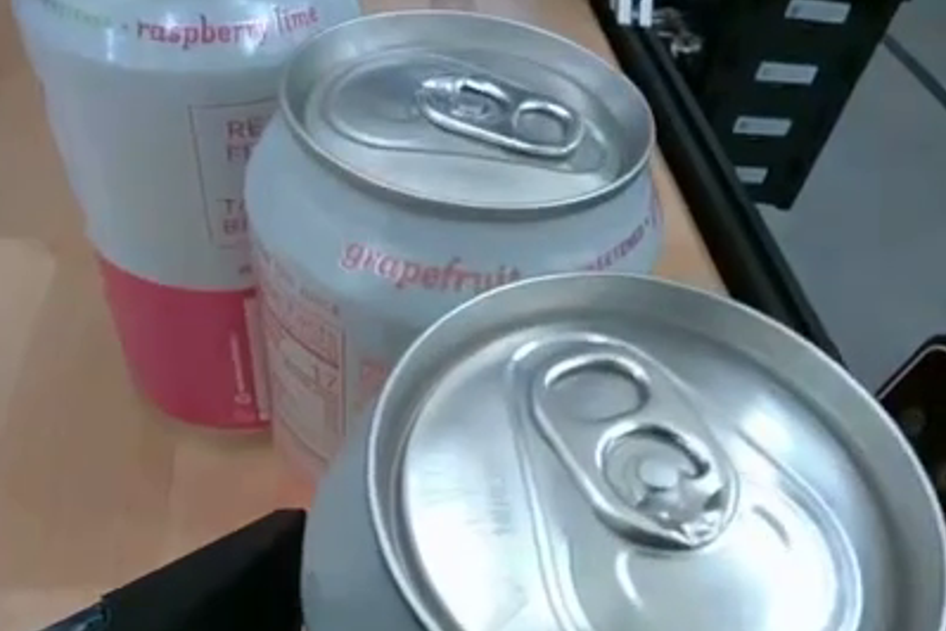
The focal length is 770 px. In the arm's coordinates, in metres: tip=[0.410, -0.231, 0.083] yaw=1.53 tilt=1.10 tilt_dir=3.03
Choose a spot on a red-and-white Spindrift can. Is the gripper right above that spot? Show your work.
Red-and-white Spindrift can: pixel (160, 55)
Spot straight below the gripper: (539, 551)
Gap right in the picture ≈ -0.067 m
Gap up in the picture ≈ 0.071 m
Picture right, in the arm's axes = (cos(yaw), sin(yaw)) = (cos(1.53), sin(1.53)) = (0.041, 0.999)
Picture up, in the arm's axes = (-sin(yaw), cos(yaw)) = (-0.999, 0.041)
Move = gap right * picture right + gap up * picture up = -0.067 * (0.041, 0.999) + 0.071 * (-0.999, 0.041) = (-0.074, -0.064) m
New position = tip + move = (0.410, -0.231) + (-0.074, -0.064) = (0.336, -0.295) m
Length of the move = sqrt((-0.074)^2 + (-0.064)^2) = 0.098 m
Lined up (within 0.02 m)? 0.098 >= 0.02, so no
